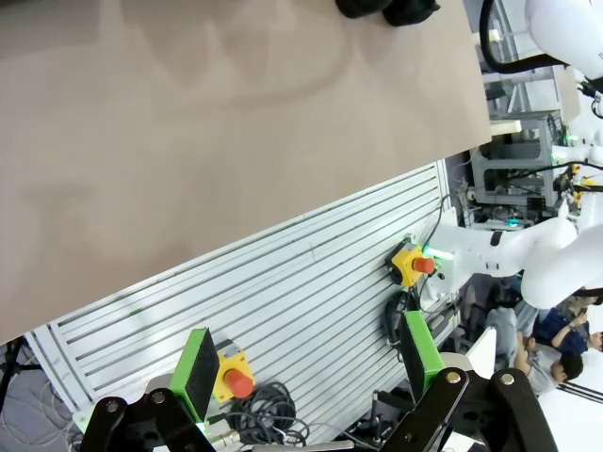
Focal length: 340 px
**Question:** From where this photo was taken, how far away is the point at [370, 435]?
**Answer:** Close to 79.1 centimeters.

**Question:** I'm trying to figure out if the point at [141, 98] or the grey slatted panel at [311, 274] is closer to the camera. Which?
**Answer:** The point at [141, 98].

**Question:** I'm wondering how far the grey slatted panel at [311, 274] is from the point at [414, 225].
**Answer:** Looks like 34.6 centimeters.

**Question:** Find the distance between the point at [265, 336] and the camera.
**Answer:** Approximately 62.3 centimeters.

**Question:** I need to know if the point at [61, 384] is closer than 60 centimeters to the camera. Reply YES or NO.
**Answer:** YES

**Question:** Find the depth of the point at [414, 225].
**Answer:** I'd say 86.5 centimeters.

